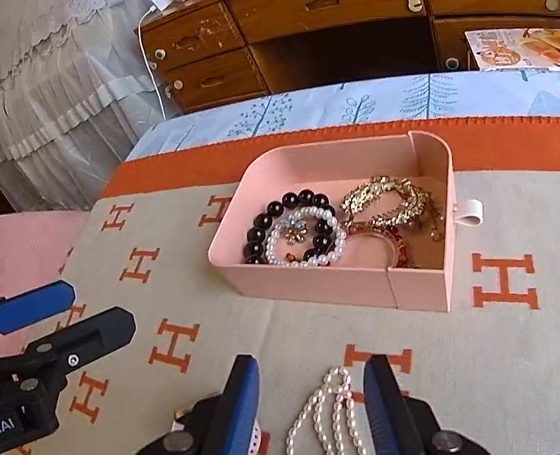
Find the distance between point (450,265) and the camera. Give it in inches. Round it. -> 9
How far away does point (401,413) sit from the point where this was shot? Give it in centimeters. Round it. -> 8
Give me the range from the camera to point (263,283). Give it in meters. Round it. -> 0.29
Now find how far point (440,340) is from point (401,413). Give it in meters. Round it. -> 0.17
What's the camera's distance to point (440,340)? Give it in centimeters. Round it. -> 23
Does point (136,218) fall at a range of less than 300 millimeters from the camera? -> no
